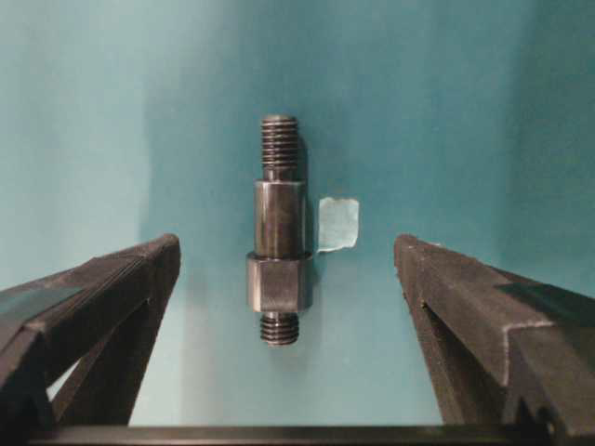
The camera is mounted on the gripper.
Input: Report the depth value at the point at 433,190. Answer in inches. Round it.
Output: 7 inches
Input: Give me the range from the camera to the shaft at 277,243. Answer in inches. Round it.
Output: 7 inches
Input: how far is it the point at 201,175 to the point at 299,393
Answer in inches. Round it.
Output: 3 inches
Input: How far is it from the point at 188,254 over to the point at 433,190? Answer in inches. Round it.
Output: 3 inches
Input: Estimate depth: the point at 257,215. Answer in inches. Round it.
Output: 7 inches
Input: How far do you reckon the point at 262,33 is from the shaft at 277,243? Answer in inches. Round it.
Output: 2 inches
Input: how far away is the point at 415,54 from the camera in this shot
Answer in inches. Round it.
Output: 7 inches
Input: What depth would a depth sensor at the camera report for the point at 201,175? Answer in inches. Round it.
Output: 7 inches
